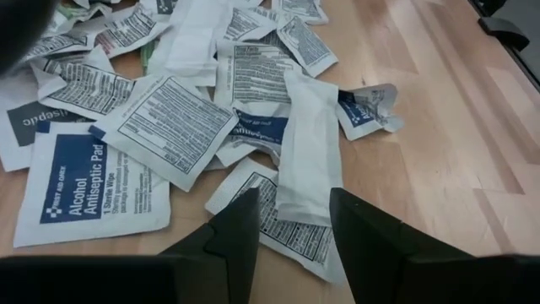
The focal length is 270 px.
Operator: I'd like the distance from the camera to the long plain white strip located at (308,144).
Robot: Depth: 5.3in.
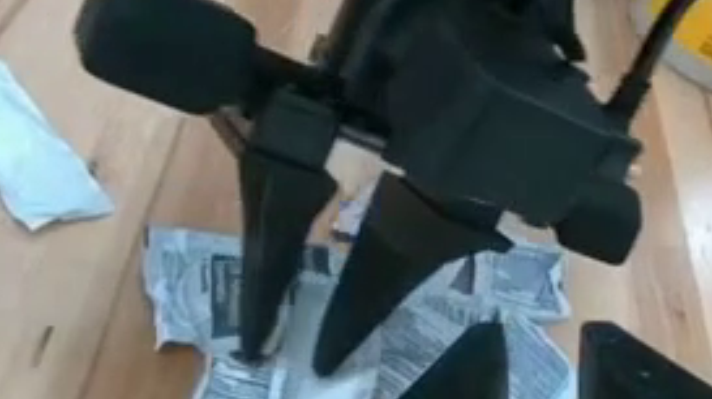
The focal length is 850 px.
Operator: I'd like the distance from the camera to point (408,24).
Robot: Depth: 9.1in.
